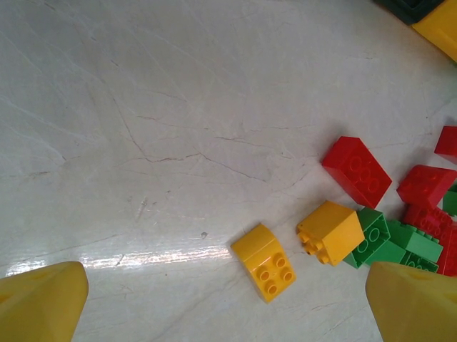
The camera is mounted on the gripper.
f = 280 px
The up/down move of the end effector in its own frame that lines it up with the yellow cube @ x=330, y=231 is 0.066 meters down.
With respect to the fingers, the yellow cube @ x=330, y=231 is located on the right.
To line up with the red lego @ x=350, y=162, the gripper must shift right.
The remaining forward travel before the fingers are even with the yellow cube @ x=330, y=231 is 0.108 meters.
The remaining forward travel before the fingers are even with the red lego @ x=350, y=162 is 0.138 meters.
